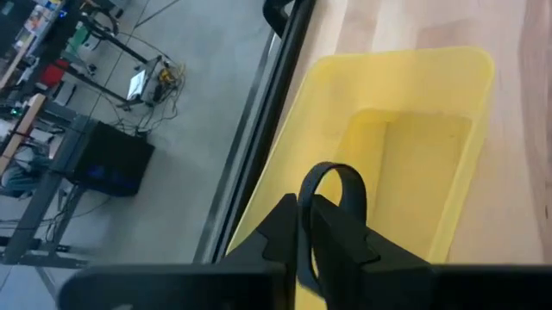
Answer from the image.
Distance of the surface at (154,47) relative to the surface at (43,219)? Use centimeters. 224.0
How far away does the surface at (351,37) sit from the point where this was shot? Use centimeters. 30.9
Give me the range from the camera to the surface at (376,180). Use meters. 0.228
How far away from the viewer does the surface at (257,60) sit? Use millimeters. 2029
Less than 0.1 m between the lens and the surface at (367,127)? no
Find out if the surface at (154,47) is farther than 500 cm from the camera no
